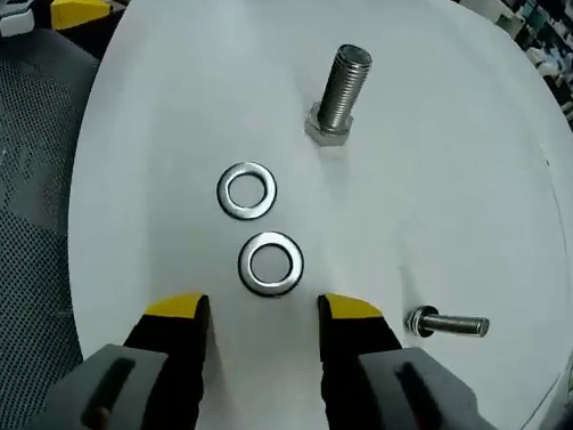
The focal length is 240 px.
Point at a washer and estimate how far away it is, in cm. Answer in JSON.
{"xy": [264, 238], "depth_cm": 13.4}
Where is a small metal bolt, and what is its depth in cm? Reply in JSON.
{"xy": [424, 321], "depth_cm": 9.9}
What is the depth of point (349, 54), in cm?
9.7
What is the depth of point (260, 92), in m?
0.17
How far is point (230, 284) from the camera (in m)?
0.13
